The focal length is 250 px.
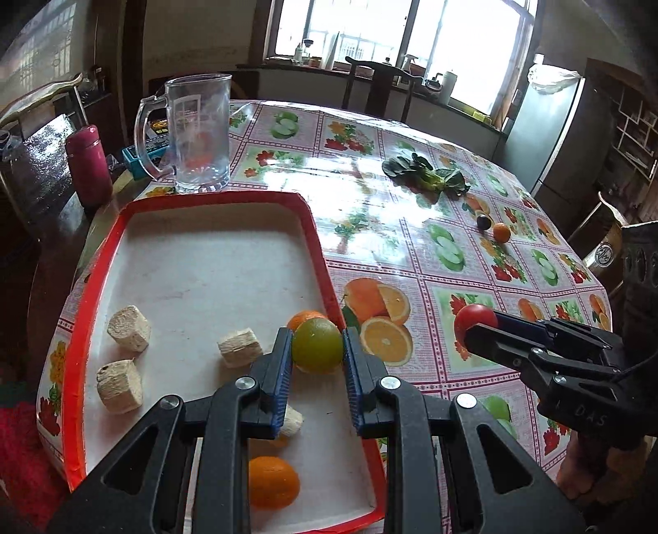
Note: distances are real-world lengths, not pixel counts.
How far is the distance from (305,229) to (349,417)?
181mm

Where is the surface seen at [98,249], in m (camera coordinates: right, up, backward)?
(-0.248, 0.023, -0.209)

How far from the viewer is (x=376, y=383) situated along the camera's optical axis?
0.262 feet

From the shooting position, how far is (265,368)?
9.1cm

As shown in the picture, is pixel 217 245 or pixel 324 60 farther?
pixel 324 60

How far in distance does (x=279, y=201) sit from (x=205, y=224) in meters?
0.085

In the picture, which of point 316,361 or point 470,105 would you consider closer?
point 316,361

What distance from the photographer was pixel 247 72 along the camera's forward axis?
117.9cm

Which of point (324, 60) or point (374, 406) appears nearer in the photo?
point (374, 406)

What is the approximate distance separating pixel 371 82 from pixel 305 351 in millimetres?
1566

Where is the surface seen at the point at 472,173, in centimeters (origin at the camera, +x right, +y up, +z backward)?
(36.2, 22.4, -47.6)

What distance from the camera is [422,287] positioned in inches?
9.91

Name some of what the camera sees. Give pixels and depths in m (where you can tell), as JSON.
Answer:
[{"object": "red-rimmed tray", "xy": [98, 263], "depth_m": 0.166}, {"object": "magenta bottle", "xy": [89, 164]}, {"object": "clear glass mug", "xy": [198, 133]}, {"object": "green citrus fruit", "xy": [317, 344], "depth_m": 0.110}, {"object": "orange", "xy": [304, 319]}]

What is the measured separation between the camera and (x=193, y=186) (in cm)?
28.7

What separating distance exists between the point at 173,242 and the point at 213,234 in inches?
1.74

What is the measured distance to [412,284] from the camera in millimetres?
252

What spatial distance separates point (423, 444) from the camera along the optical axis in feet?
0.166

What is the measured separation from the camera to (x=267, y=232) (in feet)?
0.860
